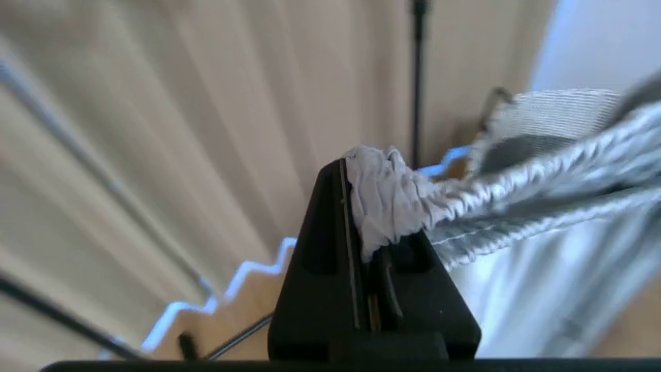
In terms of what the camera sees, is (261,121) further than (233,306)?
No

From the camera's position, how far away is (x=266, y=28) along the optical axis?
2.311 feet

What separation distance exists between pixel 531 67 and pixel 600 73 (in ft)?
0.734

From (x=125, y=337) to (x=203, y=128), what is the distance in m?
0.715

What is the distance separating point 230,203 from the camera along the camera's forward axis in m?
0.922

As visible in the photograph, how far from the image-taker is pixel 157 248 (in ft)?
2.900

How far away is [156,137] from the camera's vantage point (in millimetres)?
740

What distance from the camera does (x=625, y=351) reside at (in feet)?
2.746

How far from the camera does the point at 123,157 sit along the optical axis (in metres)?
0.710

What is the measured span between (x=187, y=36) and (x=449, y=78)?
2.525ft

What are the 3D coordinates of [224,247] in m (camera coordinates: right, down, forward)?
(-0.323, 0.196, 1.053)

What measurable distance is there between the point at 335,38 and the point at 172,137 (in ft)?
1.419

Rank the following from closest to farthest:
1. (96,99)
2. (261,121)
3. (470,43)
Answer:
(96,99) < (261,121) < (470,43)

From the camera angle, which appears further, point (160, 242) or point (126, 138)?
point (160, 242)

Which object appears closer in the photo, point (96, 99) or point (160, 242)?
point (96, 99)

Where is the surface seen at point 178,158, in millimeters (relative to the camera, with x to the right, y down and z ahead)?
(-352, -61, 790)

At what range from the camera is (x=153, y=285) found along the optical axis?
1.010 meters

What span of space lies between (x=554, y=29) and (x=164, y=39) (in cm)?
122.2

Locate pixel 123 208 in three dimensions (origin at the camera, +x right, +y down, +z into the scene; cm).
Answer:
(-47.0, 5.4, 77.0)

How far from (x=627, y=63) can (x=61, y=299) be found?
1.715 m

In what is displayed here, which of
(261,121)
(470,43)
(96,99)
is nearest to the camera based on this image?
(96,99)

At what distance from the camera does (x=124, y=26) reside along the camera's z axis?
1.875 ft

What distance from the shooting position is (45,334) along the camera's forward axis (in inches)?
35.29
